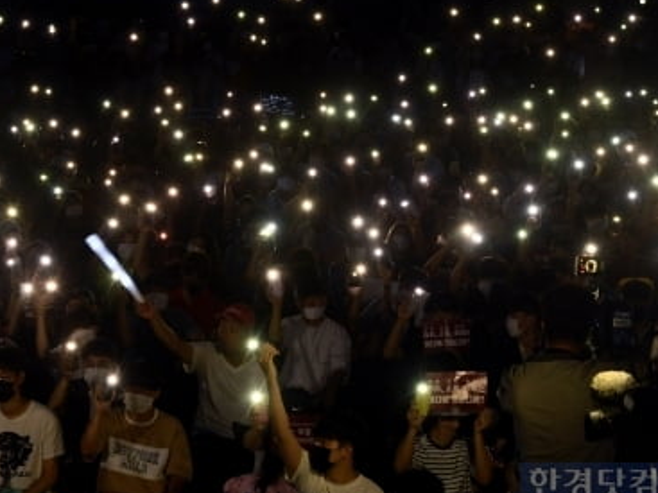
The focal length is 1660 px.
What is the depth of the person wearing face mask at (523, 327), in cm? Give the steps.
Opposite edges: (516, 295), (526, 359)
Physical size ≈ 34.0 cm
Size in the image = √((526 − 516)² + (359 − 295)²) = 65 px
Depth = focal length × physical size ÷ size in the image = 1660 × 34.0 ÷ 65 = 868.3 cm
